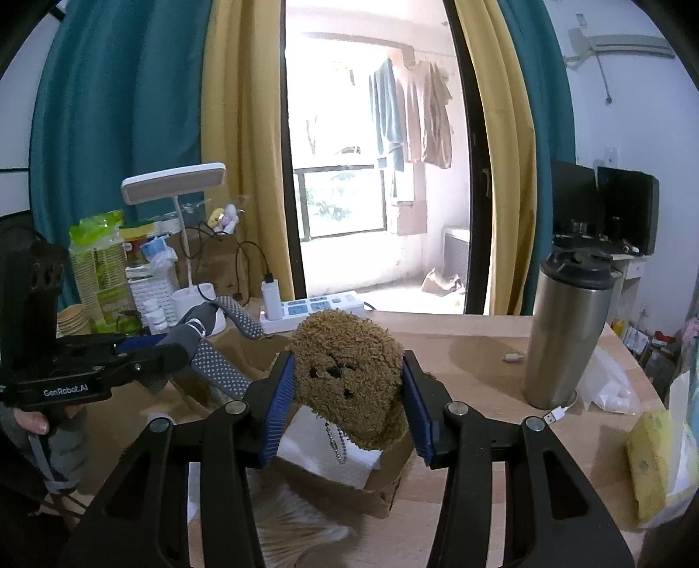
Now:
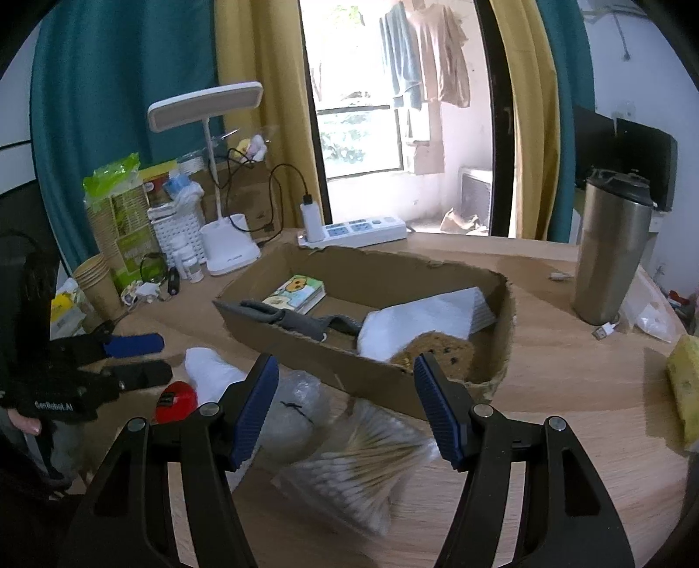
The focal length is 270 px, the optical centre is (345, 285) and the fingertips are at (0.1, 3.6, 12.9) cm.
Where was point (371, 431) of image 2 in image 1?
[283, 511]
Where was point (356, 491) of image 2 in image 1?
[266, 555]
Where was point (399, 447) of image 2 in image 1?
[306, 527]
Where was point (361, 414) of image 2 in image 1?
[278, 496]
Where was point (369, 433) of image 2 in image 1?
[281, 512]
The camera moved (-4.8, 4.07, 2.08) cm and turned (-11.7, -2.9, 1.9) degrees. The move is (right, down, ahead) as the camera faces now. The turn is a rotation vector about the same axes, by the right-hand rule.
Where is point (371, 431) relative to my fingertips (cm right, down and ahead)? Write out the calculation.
In image 1: (283, 511)
Lens distortion: too large to triangulate
Estimated depth ≈ 15.4 cm
Right of the camera ≈ 1.7 cm
Down from the camera ≈ 9.3 cm
Offset = (right, down, depth) − fingertips = (1.7, 9.3, 15.4) − (0.1, 3.6, 12.9) = (1.6, 5.7, 2.5) cm
Is that point where the fingertips would close? no
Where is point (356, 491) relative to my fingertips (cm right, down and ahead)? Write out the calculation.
In image 1: (266, 555)
Lens distortion: too large to triangulate
Estimated depth ≈ 11.8 cm
Right of the camera ≈ 0.6 cm
Down from the camera ≈ 11.4 cm
Offset = (right, down, depth) − fingertips = (0.6, 11.4, 11.8) − (0.1, 3.6, 12.9) = (0.5, 7.8, -1.1) cm
Is that point where the fingertips would close? no
